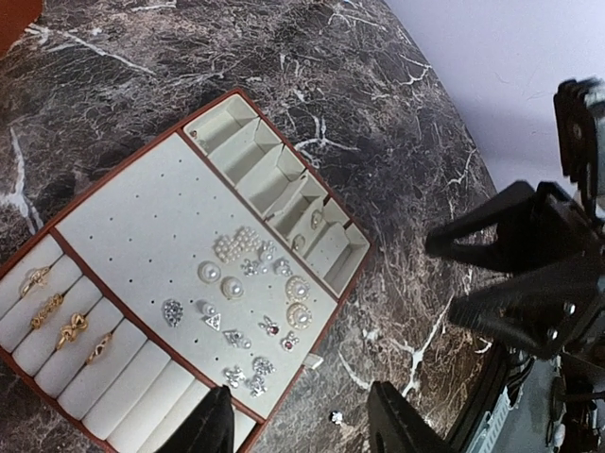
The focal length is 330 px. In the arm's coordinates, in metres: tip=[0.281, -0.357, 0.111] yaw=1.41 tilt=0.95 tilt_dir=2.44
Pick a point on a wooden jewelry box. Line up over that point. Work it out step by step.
Wooden jewelry box: pixel (123, 257)
Where the gripper would land: (216, 377)
Error right in the picture ~ -0.052 m
Error up in the picture ~ 0.055 m
Picture right, in the arm's axes = (cos(yaw), sin(yaw)) = (cos(1.41), sin(1.41)) = (0.160, 0.987)
Picture up, in the arm's axes = (-sin(yaw), cos(yaw)) = (-0.987, 0.160)
Move = error right * picture right + error up * picture up = -0.052 * (0.160, 0.987) + 0.055 * (-0.987, 0.160) = (-0.063, -0.043) m
Target = tip + move = (0.281, -0.357) + (-0.063, -0.043) = (0.218, -0.400) m
Distance to move = sqrt((-0.063)**2 + (-0.043)**2) = 0.076 m
Lined up to begin with (within 0.02 m)? 0.076 >= 0.02, so no
